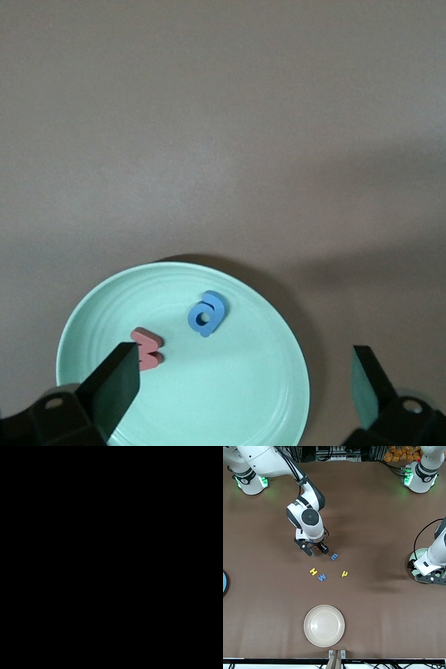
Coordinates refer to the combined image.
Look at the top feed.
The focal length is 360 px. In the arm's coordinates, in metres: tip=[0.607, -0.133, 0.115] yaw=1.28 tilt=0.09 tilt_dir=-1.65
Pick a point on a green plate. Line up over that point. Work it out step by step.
Green plate: pixel (275, 410)
Spot straight below the gripper: (266, 299)
Error right in the image ≈ 0.004 m
Error up in the image ≈ -0.099 m
Image right, in the arm's axes = (cos(yaw), sin(yaw)) = (cos(1.28), sin(1.28)) = (0.287, 0.958)
Image up, in the arm's axes = (-sin(yaw), cos(yaw)) = (-0.958, 0.287)
Move = error right * image right + error up * image up = 0.004 * (0.287, 0.958) + (-0.099) * (-0.958, 0.287) = (0.096, -0.025) m
Target = tip + move = (0.607, -0.133) + (0.096, -0.025) = (0.703, -0.158) m
Length of the move = sqrt(0.096^2 + (-0.025)^2) = 0.099 m
Lined up to begin with (within 0.02 m)? 0.099 >= 0.02, so no
